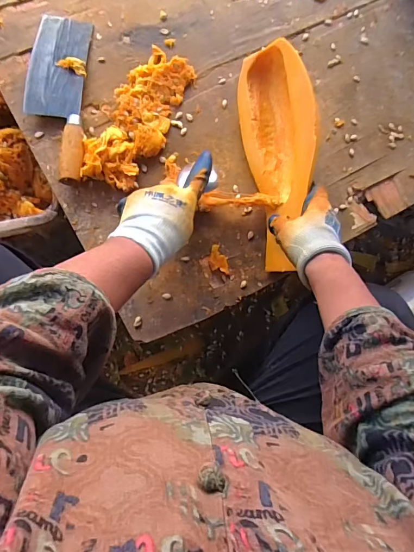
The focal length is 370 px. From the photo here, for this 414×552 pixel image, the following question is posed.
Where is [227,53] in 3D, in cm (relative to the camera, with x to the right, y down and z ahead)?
(3.3, -35.2, 59.0)

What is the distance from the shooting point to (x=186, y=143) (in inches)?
22.19

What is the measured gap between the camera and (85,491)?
0.658 feet

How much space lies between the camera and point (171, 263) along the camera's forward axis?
1.785ft

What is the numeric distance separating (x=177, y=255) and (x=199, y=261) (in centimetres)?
3.4

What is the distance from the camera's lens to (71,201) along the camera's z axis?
1.781 feet

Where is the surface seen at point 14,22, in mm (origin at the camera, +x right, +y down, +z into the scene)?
(-293, -386, 566)

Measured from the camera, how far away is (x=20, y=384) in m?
0.26

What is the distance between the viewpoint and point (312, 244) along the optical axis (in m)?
0.43

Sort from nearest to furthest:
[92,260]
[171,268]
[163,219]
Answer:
[92,260] < [163,219] < [171,268]

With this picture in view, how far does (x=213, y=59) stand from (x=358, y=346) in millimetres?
488

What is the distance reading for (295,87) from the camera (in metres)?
0.48

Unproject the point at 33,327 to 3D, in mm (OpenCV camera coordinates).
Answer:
(-131, 39, 282)

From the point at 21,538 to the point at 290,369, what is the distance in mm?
360

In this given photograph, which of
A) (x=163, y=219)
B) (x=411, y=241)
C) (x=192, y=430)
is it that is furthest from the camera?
(x=411, y=241)

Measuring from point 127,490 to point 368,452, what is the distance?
0.700 ft

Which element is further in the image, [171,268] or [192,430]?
[171,268]

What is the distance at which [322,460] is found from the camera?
271 millimetres

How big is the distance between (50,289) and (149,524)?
19.7cm

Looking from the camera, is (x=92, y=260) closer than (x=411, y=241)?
Yes

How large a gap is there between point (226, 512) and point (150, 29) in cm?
65.0

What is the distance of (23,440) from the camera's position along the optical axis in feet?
0.75
